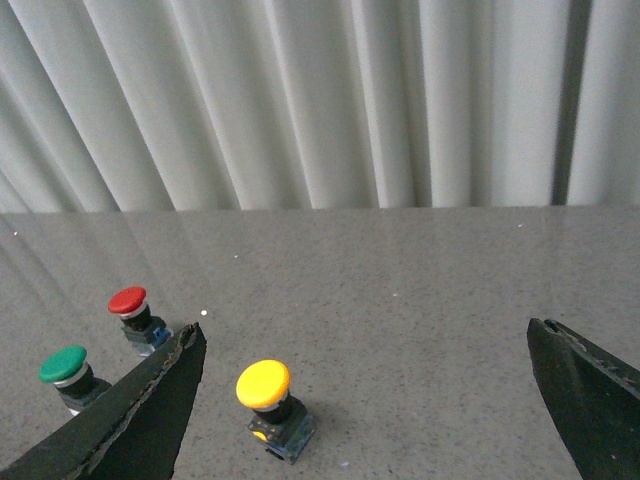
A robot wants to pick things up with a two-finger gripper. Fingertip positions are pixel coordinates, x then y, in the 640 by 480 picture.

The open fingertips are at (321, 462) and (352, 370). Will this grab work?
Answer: No

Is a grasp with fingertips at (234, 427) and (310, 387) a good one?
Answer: Yes

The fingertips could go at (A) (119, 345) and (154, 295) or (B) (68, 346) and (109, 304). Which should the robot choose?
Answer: A

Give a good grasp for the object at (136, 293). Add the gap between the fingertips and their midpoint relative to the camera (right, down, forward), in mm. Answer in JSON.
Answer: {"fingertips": [[111, 333], [163, 303]], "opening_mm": 58, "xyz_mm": [-194, 79, 422]}

